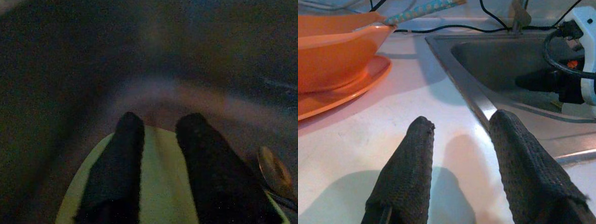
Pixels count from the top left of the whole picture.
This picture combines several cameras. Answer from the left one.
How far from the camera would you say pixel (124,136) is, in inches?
About 3.1 in.
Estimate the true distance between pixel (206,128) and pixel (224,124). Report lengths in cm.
My estimate is 15.5 cm.
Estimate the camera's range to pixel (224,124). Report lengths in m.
Estimated at 0.224 m.
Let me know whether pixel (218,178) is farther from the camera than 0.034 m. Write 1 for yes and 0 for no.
1
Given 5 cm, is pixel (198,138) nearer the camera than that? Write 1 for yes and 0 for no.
0
